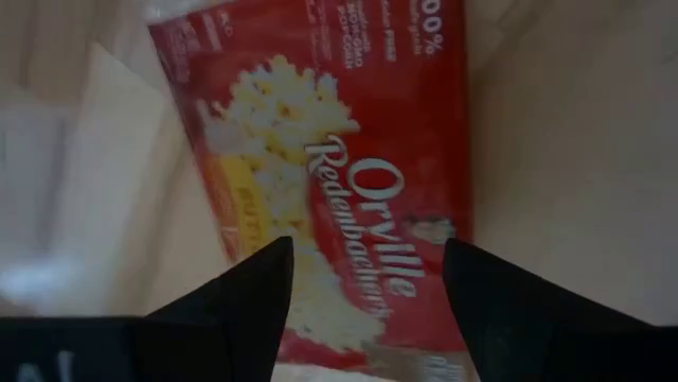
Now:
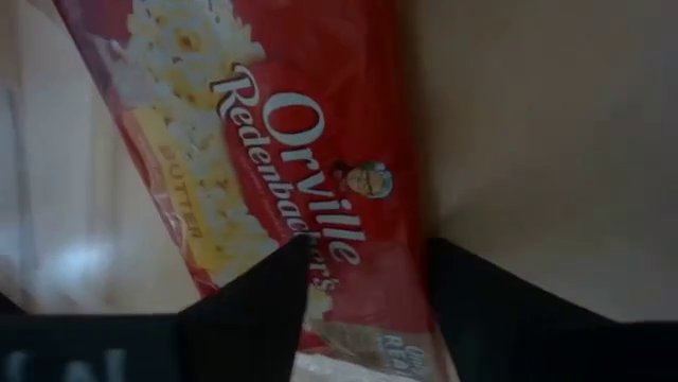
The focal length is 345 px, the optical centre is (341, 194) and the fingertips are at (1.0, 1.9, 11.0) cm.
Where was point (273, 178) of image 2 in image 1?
[347, 222]
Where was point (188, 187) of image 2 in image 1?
[260, 223]
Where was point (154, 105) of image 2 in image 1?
[243, 156]
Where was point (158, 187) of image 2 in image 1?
[229, 221]
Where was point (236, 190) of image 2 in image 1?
[309, 230]
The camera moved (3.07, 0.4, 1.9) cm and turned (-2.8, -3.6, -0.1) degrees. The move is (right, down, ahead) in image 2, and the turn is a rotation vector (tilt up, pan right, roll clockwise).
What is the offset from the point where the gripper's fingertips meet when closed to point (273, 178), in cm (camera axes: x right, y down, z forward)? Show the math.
In image 1: (347, 222)
Lens distortion: small
Without the rotation = (347, 222) rotated by (2.8, 3.6, 0.1) degrees = (369, 205)
Parallax in x = 369 - 273 = 96 px
Pixels from centre = 369 - 341 = 28 px
Depth = (focal length × move right - pixels from centre × move ahead) / parallax = (345 × 3.07 - 28 × 1.9) / 96 = (1059.15 - 53.2) / 96 = 1005.95 / 96 = 10.5 cm
Right of the camera = (x - centre x) × depth / focal length = (273 - 341) × 10.5 / 345 = -2.1 cm
Down from the camera = (y - centre y) × depth / focal length = (178 - 194) × 10.5 / 345 = -0.5 cm
Offset = (right, down, depth) - fingertips = (-2.1, -0.5, 10.5) - (1.0, 1.9, 11.0) = (-3.1, -2.4, -0.5) cm
Would closing now pinch that exact spot? no
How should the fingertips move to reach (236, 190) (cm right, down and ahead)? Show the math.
In image 1: (309, 230)
Lens distortion: small
Without the rotation = (309, 230) rotated by (2.8, 3.6, 0.1) degrees = (331, 213)
Parallax in x = 331 - 236 = 95 px
Pixels from centre = 331 - 341 = -10 px
Depth = (focal length × move right - pixels from centre × move ahead) / parallax = (345 × 3.07 - (-10) × 1.9) / 95 = (1059.15 - (-19)) / 95 = 1078.15 / 95 = 11.3 cm
Right of the camera = (x - centre x) × depth / focal length = (236 - 341) × 11.3 / 345 = -3.4 cm
Down from the camera = (y - centre y) × depth / focal length = (190 - 194) × 11.3 / 345 = -0.1 cm
Offset = (right, down, depth) - fingertips = (-3.4, -0.1, 11.3) - (1.0, 1.9, 11.0) = (-4.4, -2.0, 0.3) cm
Would closing now pinch that exact spot? maybe
